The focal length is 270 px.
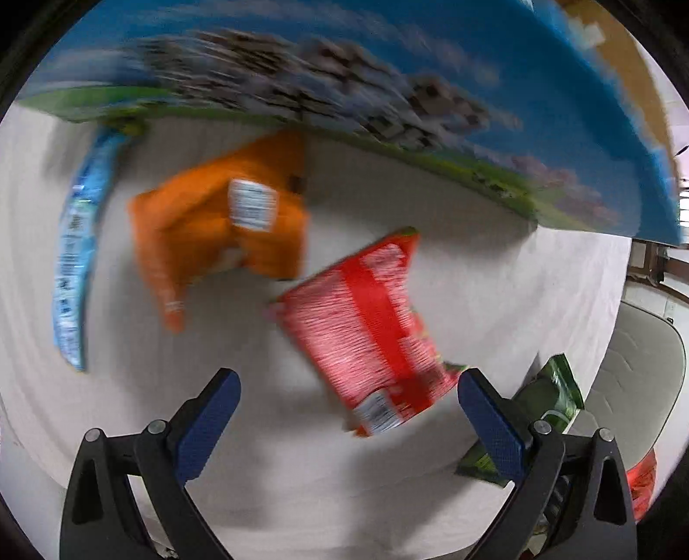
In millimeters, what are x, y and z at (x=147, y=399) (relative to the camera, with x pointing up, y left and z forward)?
(-78, 132, 129)

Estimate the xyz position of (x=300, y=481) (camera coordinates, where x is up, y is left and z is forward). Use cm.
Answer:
(-15.7, 3.5, 16.2)

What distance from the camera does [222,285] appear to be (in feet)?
0.434

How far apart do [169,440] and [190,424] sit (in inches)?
0.43

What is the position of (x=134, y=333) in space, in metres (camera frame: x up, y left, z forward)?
(-0.031, 0.126, 0.121)

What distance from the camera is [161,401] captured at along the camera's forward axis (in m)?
0.131

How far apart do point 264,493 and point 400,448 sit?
0.119 m

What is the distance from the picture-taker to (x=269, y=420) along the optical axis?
150 mm

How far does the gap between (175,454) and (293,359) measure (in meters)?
0.095

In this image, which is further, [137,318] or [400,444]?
[400,444]

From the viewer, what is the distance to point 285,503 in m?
0.163

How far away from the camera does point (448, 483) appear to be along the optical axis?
18.5 cm

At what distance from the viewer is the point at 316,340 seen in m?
0.135

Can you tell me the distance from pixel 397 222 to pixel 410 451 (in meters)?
0.172

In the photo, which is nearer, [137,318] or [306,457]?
[137,318]

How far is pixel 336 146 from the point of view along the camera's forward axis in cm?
13.2

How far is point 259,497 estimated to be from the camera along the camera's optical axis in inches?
6.24

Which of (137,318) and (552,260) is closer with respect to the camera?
(137,318)

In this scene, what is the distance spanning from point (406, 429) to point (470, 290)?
110mm

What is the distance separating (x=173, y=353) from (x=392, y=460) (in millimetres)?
176

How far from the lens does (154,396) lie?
130 mm
